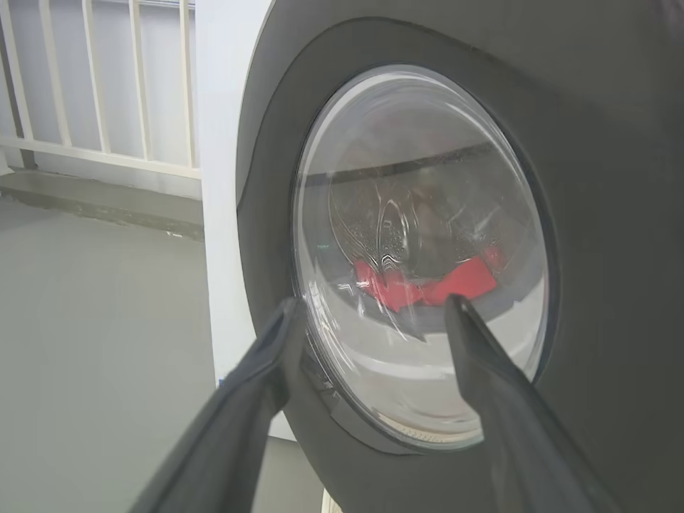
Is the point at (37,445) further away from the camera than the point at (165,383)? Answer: no
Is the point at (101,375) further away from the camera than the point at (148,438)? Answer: yes
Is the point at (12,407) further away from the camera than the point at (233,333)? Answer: yes
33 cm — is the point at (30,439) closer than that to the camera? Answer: no
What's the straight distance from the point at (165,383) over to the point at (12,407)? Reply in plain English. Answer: As the crow flies, the point at (165,383) to the point at (12,407) is 25.8 cm.
